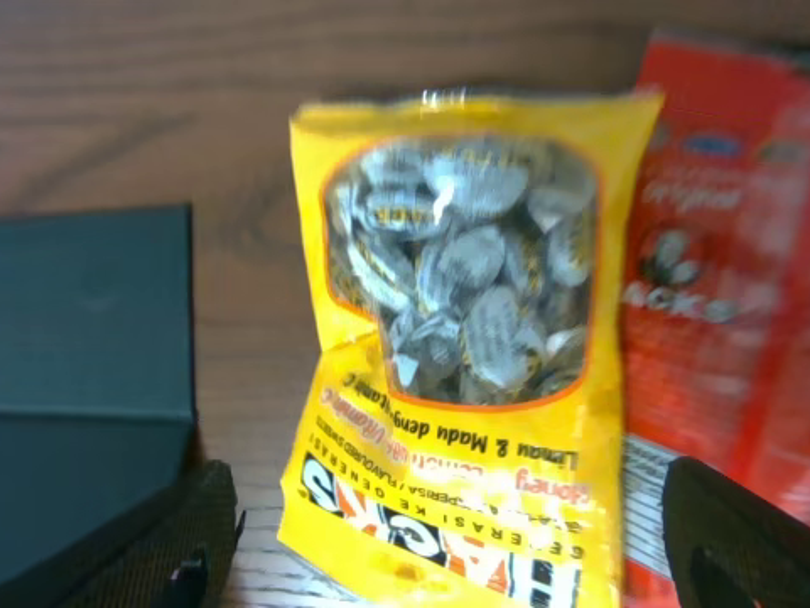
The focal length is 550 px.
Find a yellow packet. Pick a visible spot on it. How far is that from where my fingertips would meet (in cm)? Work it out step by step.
Where the fingertips would meet: pixel (441, 502), depth ~ 9.5 cm
Yellow packet: pixel (453, 473), depth ~ 14.0 cm
Forward = object depth - fingertip depth = 14.0 - 9.5 = 4.5 cm
Right of the fingertips ~ 0.3 cm
Down from the fingertips ~ 0.9 cm
Total distance = sqrt(forward**2 + right**2 + down**2) = sqrt(4.5**2 + 0.3**2 + 0.9**2) = 4.6 cm
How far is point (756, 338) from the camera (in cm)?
12.6
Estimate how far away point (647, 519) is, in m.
0.136
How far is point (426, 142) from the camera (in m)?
0.144
